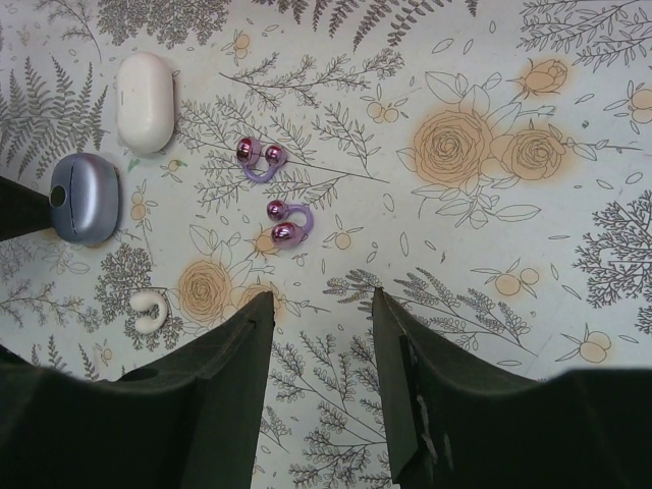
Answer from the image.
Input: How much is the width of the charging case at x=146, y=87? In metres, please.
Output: 0.04 metres
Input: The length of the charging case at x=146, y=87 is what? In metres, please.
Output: 0.07 metres
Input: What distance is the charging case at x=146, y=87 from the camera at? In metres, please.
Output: 0.26 metres
